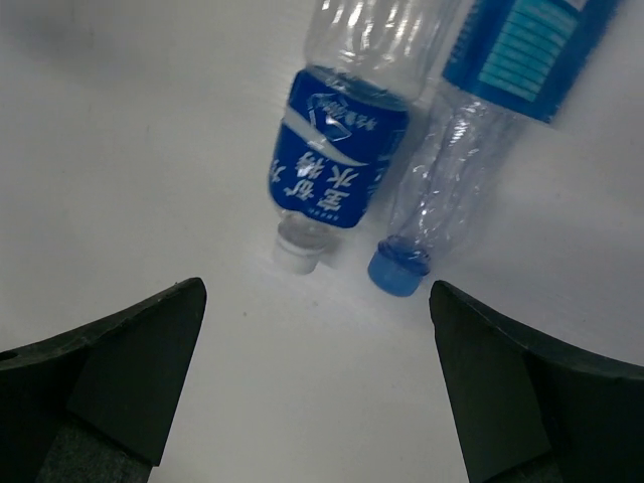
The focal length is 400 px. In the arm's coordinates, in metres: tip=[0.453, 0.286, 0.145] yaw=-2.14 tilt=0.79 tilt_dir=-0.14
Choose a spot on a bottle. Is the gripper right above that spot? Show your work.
Bottle: pixel (369, 50)
Spot straight below the gripper: (380, 248)
Offset right in the picture ≈ 0.002 m
Offset up in the picture ≈ 0.100 m
Picture right, in the arm's axes = (cos(yaw), sin(yaw)) = (cos(-2.14), sin(-2.14)) = (-0.539, -0.842)
Picture up, in the arm's axes = (-sin(yaw), cos(yaw)) = (0.842, -0.539)
Move = offset right · picture right + offset up · picture up = 0.002 · (-0.539, -0.842) + 0.100 · (0.842, -0.539) = (0.083, -0.056) m
New position = tip + move = (0.453, 0.286) + (0.083, -0.056) = (0.536, 0.230) m
Distance to move = √(0.083² + (-0.056)²) = 0.100 m
Lined up (within 0.02 m)? 0.100 ≥ 0.02, so no
